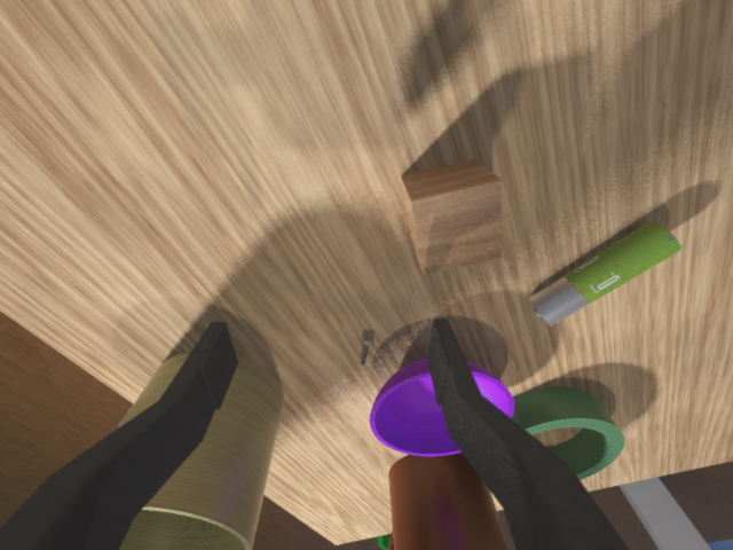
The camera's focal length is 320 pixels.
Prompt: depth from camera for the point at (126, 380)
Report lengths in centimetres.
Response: 20.9 cm

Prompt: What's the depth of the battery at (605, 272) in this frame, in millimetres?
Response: 153 mm

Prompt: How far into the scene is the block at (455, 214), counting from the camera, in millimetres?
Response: 117 mm

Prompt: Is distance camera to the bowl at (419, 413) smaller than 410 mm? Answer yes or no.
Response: Yes

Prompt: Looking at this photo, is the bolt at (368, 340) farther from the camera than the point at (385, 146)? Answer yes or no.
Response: Yes

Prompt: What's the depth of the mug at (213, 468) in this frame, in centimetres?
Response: 14.8 cm

